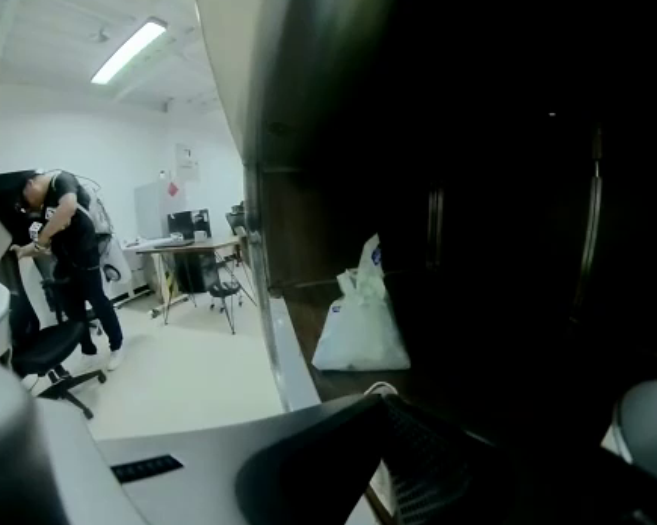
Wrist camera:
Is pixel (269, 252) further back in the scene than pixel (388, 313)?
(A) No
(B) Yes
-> (B)
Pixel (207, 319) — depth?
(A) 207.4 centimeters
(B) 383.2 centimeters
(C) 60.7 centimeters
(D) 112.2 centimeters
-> (A)
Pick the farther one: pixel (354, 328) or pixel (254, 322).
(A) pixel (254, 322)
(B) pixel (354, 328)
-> (A)
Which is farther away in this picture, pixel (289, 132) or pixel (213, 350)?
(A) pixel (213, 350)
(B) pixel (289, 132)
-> (A)
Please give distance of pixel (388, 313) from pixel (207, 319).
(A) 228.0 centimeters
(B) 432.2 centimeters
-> (A)
